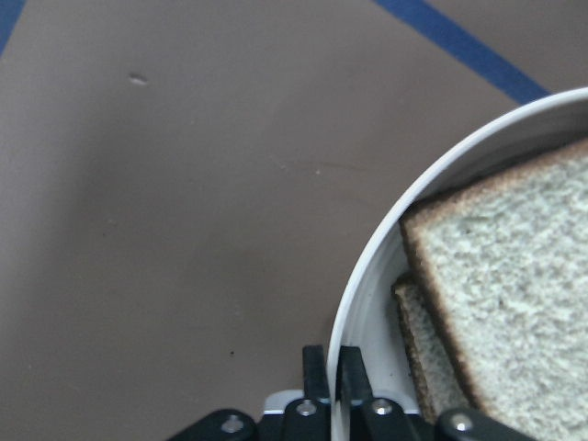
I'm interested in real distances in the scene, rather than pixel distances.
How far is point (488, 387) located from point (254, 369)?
0.099m

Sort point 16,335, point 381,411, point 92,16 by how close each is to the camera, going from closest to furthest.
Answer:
1. point 381,411
2. point 92,16
3. point 16,335

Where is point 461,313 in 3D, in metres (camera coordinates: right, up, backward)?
(0.060, -0.035, -0.156)

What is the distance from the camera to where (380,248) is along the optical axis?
0.546ft

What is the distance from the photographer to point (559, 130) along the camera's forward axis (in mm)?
174

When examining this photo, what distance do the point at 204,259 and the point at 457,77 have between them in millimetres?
132

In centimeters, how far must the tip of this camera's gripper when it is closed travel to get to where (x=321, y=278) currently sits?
4.3

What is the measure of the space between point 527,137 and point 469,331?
82mm

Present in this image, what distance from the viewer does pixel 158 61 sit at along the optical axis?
0.551ft

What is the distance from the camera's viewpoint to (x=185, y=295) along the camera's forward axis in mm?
187

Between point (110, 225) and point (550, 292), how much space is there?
0.175 meters

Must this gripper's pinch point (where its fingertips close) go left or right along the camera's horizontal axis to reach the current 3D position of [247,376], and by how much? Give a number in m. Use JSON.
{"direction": "left", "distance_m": 0.035}

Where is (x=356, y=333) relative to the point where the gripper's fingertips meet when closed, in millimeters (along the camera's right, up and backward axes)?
(12, 11, -14)

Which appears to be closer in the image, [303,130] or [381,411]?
[381,411]

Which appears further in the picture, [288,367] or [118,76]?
[288,367]

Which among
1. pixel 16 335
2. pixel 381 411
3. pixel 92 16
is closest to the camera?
pixel 381 411

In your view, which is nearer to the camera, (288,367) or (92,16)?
(92,16)

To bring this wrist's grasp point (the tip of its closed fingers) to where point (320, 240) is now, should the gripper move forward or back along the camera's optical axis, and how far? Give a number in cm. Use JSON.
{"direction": "forward", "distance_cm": 2.6}

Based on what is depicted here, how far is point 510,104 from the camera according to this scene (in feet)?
0.590

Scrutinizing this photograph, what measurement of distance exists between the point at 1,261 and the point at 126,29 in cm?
11.0

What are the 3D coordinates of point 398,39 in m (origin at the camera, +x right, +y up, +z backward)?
(0.041, 0.073, -0.172)

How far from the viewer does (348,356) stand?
0.148 m

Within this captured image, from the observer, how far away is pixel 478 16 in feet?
0.565

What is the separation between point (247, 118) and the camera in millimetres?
174

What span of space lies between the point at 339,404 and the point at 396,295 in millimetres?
50

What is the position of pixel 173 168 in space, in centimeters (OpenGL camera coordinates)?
(-5.2, 2.1, -17.6)

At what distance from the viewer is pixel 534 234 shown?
0.518 ft
